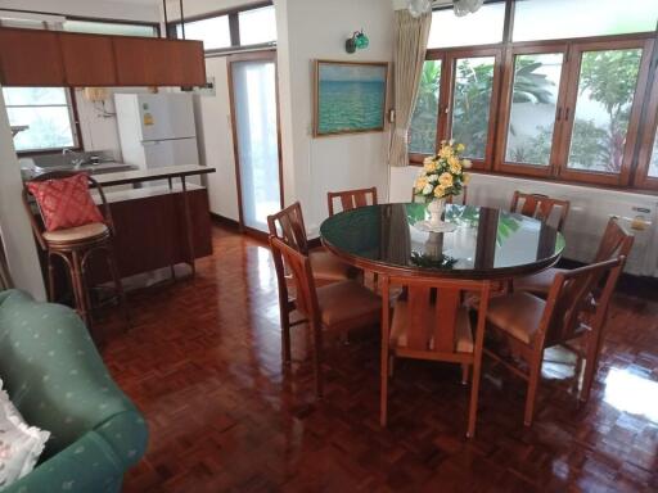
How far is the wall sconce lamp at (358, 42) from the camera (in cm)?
430.7
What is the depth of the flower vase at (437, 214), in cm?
280.7
